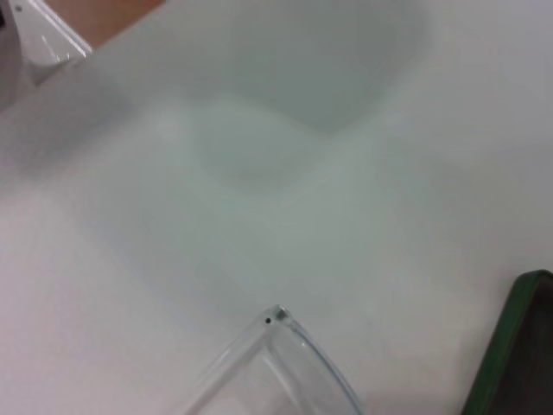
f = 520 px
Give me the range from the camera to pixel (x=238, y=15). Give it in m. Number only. 0.292
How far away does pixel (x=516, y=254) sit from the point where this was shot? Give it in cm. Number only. 31.4
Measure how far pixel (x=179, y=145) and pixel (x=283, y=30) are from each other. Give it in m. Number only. 0.093
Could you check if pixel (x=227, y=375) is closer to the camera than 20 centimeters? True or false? false
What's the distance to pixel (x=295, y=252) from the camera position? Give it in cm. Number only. 27.3
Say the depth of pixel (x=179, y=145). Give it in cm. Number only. 26.6
